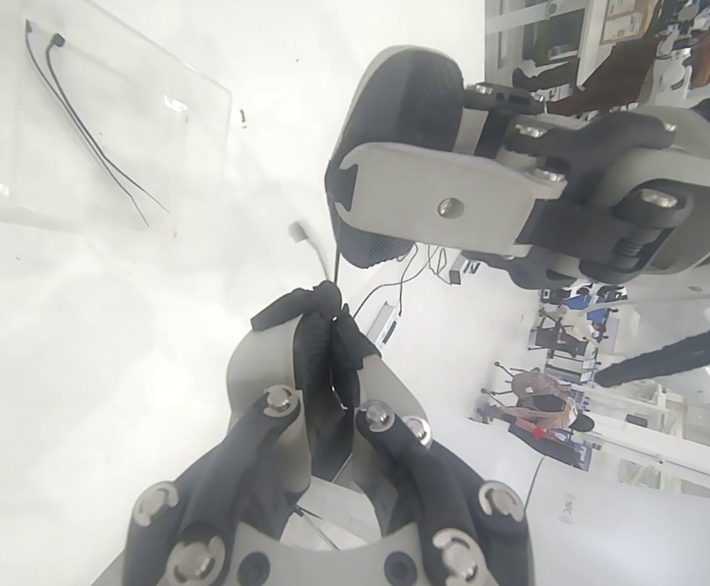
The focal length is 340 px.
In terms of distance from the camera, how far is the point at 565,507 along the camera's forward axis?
394 mm

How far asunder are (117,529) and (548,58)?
11.481 ft

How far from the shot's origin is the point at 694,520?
0.365 m

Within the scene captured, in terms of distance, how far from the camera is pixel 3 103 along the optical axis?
0.519 feet

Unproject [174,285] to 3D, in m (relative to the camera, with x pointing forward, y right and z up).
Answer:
(0.233, -0.128, 0.003)

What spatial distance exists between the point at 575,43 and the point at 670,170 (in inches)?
131.40

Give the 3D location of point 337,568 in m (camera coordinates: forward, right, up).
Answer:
(0.056, -0.003, -0.050)

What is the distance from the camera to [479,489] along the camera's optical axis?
7.3 centimetres

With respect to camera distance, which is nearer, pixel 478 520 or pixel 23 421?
pixel 478 520

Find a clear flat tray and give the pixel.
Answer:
[170,104]

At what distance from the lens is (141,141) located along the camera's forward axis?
20.8cm

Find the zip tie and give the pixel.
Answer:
(336,266)

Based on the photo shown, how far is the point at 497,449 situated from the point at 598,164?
1.524 ft

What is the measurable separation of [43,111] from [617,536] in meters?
0.601

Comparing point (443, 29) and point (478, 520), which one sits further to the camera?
point (443, 29)

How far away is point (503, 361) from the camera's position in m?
4.653

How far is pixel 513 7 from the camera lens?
8.158 ft

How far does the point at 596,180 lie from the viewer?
113 mm

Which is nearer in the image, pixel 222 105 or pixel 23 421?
pixel 23 421
